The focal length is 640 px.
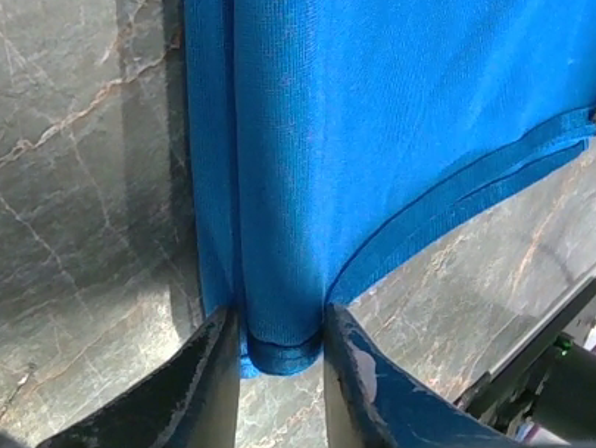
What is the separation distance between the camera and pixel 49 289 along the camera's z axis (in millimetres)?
123

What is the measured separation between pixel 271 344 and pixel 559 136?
0.199 metres

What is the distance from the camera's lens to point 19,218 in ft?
0.368

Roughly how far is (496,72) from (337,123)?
86mm

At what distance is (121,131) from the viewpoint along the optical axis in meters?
0.121

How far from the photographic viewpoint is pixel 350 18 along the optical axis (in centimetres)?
15.8

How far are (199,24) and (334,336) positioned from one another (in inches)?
2.59

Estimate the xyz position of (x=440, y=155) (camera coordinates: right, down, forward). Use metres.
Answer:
(0.049, -0.024, 0.222)

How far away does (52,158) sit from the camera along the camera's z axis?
4.43 inches

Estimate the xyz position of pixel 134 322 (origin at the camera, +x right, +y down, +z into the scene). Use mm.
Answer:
(-37, 22, 144)

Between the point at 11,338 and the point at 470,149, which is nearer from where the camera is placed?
the point at 11,338

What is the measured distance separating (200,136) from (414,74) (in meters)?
0.082

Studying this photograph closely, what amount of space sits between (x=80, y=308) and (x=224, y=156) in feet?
0.143

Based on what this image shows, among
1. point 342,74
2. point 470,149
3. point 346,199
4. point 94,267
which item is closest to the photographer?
point 94,267

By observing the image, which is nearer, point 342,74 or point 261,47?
point 261,47

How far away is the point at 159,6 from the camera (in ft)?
0.383

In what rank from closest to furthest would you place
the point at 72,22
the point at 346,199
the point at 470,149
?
the point at 72,22
the point at 346,199
the point at 470,149

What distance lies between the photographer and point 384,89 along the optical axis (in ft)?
0.592

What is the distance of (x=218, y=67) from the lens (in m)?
0.126

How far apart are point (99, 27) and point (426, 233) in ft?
0.491

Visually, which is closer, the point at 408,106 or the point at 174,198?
the point at 174,198

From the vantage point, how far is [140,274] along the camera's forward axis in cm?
13.9

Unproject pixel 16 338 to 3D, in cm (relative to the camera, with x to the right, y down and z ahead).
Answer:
(-5.5, 2.2, 12.2)
